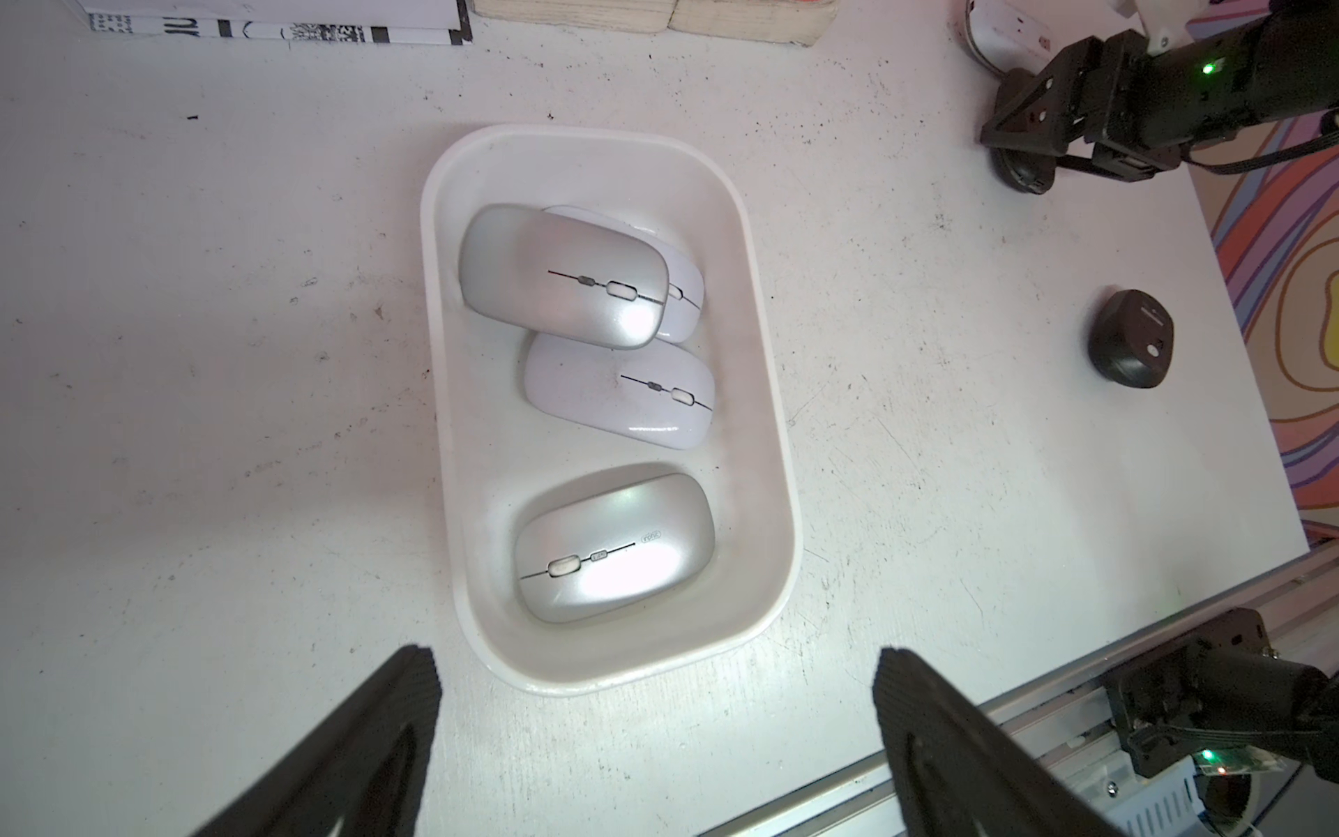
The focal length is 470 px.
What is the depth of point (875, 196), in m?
0.374
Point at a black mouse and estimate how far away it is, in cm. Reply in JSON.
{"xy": [1132, 326], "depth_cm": 39.9}
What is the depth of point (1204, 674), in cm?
35.8
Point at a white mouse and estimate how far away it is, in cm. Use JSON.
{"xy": [644, 393], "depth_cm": 26.0}
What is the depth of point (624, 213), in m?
0.291
